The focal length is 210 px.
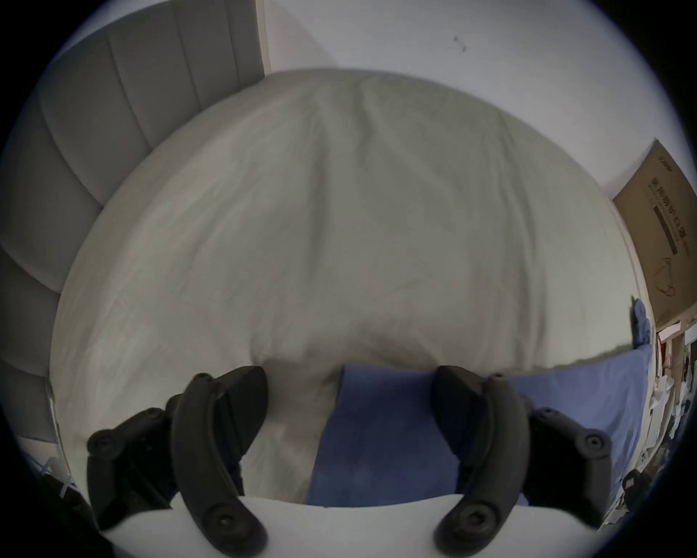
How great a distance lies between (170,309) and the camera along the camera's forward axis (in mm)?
97

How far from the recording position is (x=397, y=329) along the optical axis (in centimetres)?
9.9

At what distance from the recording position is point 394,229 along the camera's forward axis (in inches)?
4.93

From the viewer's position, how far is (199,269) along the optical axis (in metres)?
0.109

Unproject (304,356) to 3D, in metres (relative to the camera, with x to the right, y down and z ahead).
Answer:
(-0.021, 0.036, 0.092)

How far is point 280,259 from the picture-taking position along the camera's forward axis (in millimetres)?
113

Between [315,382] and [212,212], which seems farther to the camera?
[212,212]

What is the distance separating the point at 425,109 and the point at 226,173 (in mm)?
298

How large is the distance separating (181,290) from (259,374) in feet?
0.249

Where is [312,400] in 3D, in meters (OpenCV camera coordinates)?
(-0.017, 0.056, 0.084)

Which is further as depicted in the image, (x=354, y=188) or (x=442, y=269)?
(x=354, y=188)

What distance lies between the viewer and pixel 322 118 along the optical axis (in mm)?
195

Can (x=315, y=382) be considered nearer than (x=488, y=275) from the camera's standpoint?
Yes

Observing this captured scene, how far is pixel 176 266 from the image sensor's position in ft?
0.358

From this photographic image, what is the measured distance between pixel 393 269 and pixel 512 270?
0.091 m

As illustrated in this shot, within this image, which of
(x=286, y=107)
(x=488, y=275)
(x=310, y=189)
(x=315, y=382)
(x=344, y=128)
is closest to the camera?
(x=315, y=382)

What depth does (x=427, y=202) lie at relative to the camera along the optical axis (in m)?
0.137

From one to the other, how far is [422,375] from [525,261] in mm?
121

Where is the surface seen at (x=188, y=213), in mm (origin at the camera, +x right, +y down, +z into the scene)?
(-130, -54, 129)

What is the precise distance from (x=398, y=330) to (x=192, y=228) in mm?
156

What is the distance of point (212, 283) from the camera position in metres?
0.105

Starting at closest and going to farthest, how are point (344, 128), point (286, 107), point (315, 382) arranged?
point (315, 382) < point (344, 128) < point (286, 107)

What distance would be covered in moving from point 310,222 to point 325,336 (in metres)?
0.070
